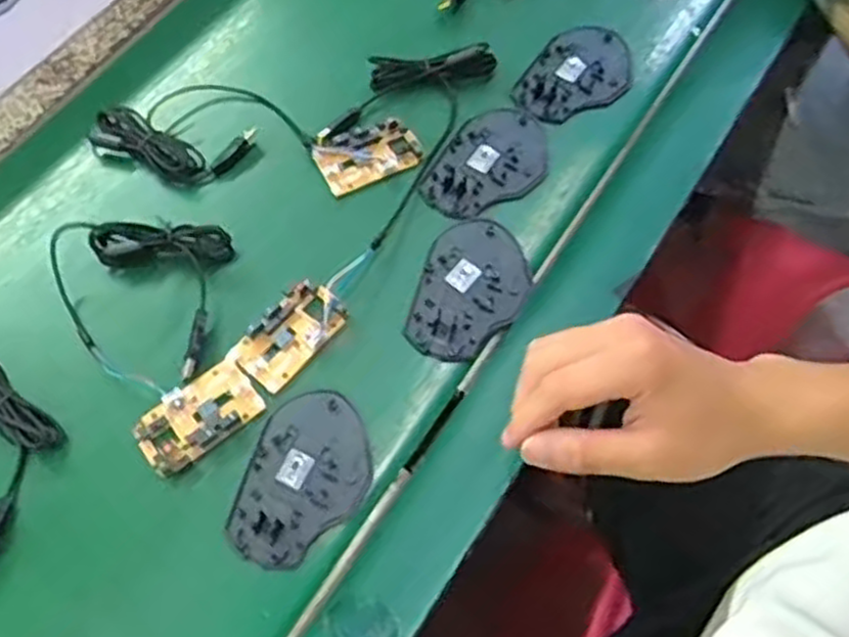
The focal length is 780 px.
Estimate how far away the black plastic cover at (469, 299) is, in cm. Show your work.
Opposite edges: (498, 223), (431, 358)
True size ≈ 10.1 cm
Size in the image = √((498 - 431)² + (358 - 223)²) = 151 px
Depth = focal length × true size / size in the image = 780 × 10.1 / 151 = 52.2 cm
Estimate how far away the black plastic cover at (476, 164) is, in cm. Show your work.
Opposite edges: (418, 194), (546, 137)
True size ≈ 10.2 cm
Size in the image = √((546 - 418)² + (194 - 137)²) = 140 px
Depth = focal length × true size / size in the image = 780 × 10.2 / 140 = 56.8 cm
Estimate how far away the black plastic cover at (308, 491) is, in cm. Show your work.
Opposite edges: (343, 395), (269, 570)
True size ≈ 11.5 cm
Size in the image = √((343 - 269)² + (570 - 395)²) = 190 px
Depth = focal length × true size / size in the image = 780 × 11.5 / 190 = 47.2 cm
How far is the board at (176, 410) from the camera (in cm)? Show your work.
Opposite edges: (69, 220), (193, 465)
True size ≈ 18.0 cm
Size in the image = √((193 - 69)² + (465 - 220)²) = 275 px
Depth = focal length × true size / size in the image = 780 × 18.0 / 275 = 51.1 cm
